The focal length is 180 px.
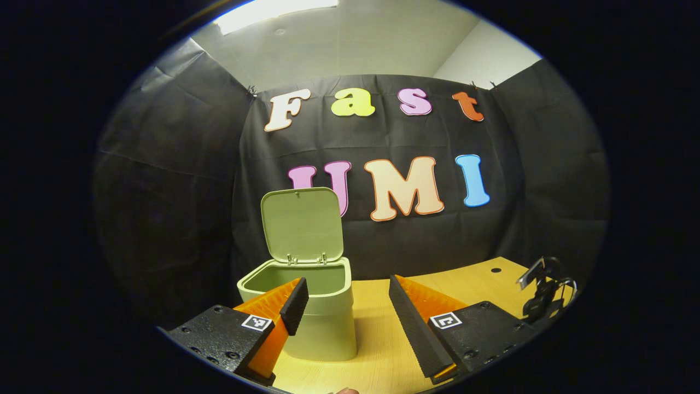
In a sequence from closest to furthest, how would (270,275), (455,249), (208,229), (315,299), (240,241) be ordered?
1. (315,299)
2. (270,275)
3. (208,229)
4. (455,249)
5. (240,241)

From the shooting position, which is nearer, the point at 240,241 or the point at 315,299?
the point at 315,299

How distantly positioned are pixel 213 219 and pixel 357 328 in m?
0.729

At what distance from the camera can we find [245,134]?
2.648ft

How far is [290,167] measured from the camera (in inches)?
30.91

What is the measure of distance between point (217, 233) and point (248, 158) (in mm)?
476

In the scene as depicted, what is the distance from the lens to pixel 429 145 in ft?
2.407

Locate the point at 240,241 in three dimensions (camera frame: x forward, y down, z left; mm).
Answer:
(759, 248, 562)

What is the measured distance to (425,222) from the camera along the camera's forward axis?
71.3cm

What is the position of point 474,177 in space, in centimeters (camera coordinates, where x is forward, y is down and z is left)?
(69.1, -12.5, -61.2)

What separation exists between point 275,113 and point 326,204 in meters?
0.778

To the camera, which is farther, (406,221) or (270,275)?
(406,221)

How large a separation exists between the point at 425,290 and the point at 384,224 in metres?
0.638

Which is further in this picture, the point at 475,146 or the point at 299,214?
the point at 475,146

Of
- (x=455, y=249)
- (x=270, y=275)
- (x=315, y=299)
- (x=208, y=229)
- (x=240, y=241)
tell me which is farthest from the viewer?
(x=240, y=241)

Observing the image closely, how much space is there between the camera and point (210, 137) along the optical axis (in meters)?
0.537

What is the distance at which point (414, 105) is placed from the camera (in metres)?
0.754

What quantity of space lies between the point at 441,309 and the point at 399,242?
26.79 inches

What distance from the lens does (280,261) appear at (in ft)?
1.275

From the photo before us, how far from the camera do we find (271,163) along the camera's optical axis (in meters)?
0.796

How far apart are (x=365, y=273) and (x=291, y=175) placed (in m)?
0.622

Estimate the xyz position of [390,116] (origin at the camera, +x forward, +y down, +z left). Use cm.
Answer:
(76.6, -47.1, -20.7)

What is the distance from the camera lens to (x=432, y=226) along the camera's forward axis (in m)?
0.708
